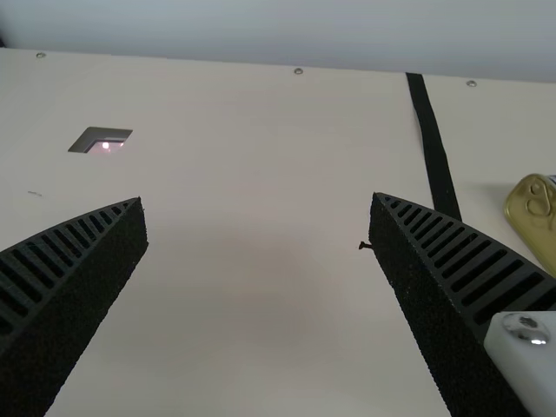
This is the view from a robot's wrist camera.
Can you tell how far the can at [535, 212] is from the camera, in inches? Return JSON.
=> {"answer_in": 11.7}
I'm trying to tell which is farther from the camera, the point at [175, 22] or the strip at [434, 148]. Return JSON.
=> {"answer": "point at [175, 22]"}
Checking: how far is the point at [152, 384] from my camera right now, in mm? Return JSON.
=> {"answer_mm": 239}
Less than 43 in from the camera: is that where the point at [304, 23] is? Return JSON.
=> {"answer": true}
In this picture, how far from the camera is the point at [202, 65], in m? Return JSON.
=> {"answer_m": 0.553}
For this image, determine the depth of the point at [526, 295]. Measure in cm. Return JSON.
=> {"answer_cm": 7.0}
